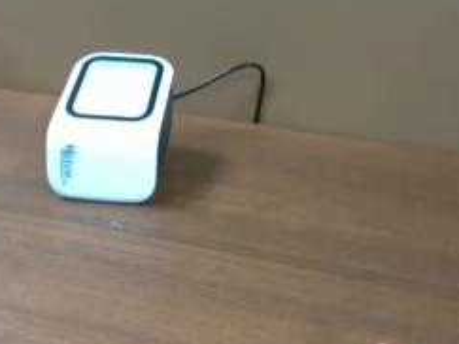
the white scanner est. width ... 4 inches
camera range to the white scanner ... 19 inches
